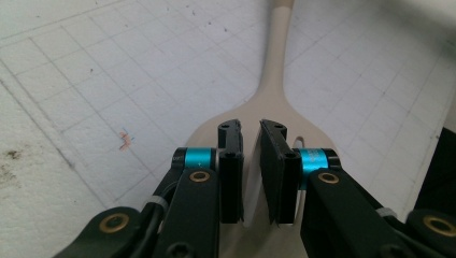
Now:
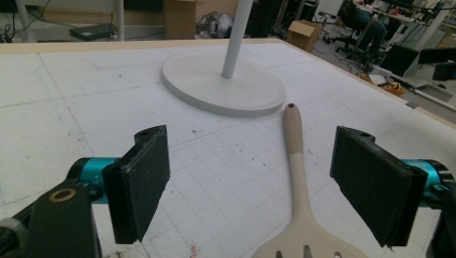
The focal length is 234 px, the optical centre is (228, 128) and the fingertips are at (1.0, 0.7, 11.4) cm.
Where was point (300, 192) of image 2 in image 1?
[272, 60]
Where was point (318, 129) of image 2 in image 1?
out of view
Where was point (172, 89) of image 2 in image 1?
out of view
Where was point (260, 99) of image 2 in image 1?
out of view
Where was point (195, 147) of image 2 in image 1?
[125, 11]
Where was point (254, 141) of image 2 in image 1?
[212, 1]
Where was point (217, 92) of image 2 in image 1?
out of view
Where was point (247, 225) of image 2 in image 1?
[200, 103]
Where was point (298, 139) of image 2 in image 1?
out of view
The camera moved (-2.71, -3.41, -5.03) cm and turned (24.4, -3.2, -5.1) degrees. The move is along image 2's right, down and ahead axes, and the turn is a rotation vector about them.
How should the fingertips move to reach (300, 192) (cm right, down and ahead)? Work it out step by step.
In image 1: (272, 60)
Lens distortion: small
Corrected for the turn = (272, 60) rotated by (-24.4, 3.2, 5.1) degrees = (286, 166)
Shift in y = 166 − 192 = -26 px
Pixels from centre = 166 − 128 = 38 px
Depth = (focal length × move down − pixels from centre × move ahead) / shift = (234 × (-3.41) − 38 × (-5.03)) / (-26) = (-797.94 − (-191.14)) / (-26) = -606.8 / (-26) = 23.3 cm
Right of the camera = (x − centre x) × depth / focal length = (300 − 228) × 23.3 / 234 = 7.2 cm
Down from the camera = (y − centre y) × depth / focal length = (192 − 128) × 23.3 / 234 = 6.4 cm
From the fingertips = (right, down, depth) − fingertips = (7.2, 6.4, 23.3) − (1.0, 0.7, 11.4) = (6.2, 5.7, 11.9) cm
Would closing now pinch that exact spot? no
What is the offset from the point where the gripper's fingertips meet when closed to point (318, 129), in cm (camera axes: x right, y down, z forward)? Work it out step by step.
In image 1: out of view, so can't triangulate
Estimated depth ≈ 34.4 cm
Right of the camera ≈ 13.4 cm
Down from the camera ≈ 0.1 cm
From the fingertips = (right, down, depth) − fingertips = (13.4, 0.1, 34.4) − (1.0, 0.7, 11.4) = (12.4, -0.6, 23.0) cm
Would closing now pinch that exact spot? no
